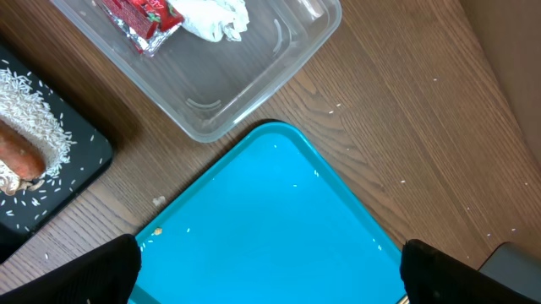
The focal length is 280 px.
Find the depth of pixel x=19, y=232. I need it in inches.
11.8
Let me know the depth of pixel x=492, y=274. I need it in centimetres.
47.3
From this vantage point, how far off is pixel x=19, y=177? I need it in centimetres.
28.3
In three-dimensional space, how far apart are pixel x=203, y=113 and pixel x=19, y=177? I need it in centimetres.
20.1
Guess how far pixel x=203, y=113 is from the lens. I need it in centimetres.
33.1
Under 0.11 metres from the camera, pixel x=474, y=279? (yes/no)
yes
